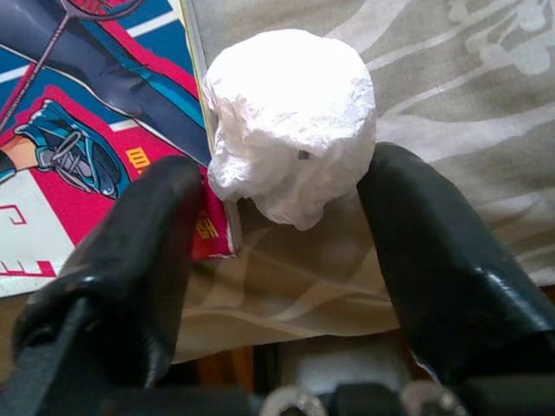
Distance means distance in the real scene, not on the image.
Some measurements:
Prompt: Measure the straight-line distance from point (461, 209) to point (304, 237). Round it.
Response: About 6 centimetres, straight-line.

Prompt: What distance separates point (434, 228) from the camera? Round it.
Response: Looks like 6 centimetres.

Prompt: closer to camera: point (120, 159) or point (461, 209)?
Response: Point (461, 209) is the nearer one.

